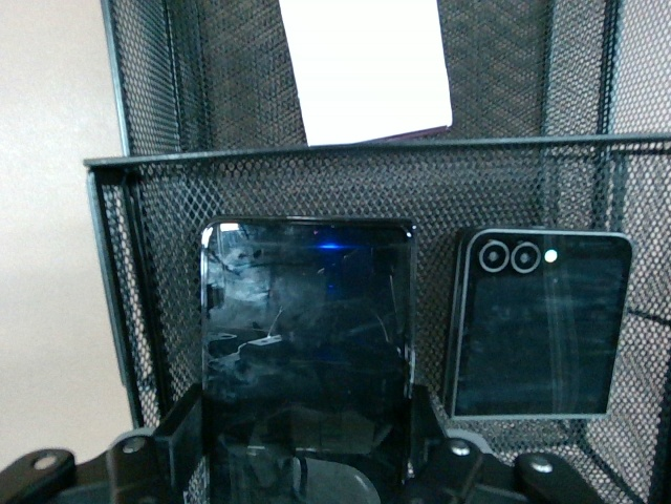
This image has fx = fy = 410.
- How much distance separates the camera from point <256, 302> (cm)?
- Its depth is about 13.8 cm.
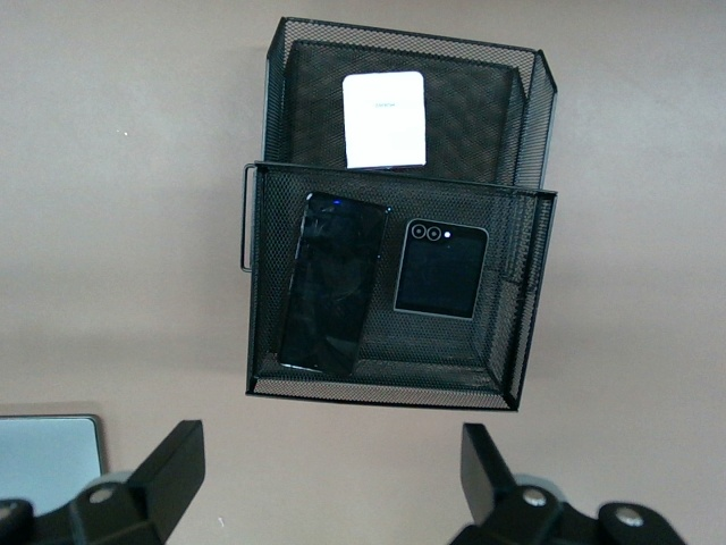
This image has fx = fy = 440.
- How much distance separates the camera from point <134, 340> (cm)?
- Its depth is about 52.3 cm.
